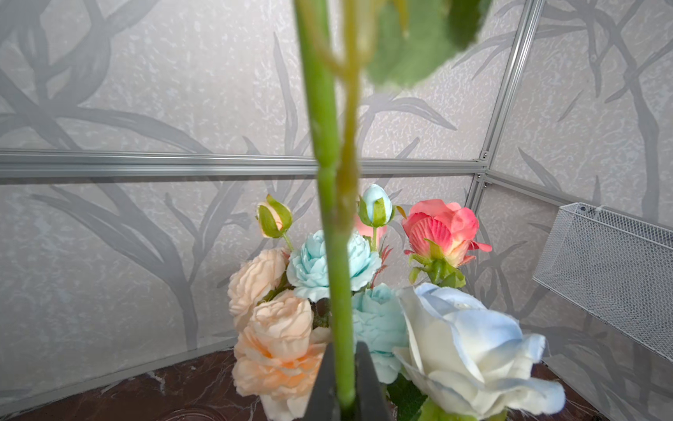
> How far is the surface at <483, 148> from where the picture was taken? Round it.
78 cm.
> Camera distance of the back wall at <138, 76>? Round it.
40 cm or so.
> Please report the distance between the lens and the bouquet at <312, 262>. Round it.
18 cm from the camera.
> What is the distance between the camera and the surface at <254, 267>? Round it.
Somewhere near 21 cm.
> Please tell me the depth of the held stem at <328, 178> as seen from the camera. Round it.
Maybe 6 cm.
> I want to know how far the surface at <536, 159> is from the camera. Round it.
Its depth is about 68 cm.
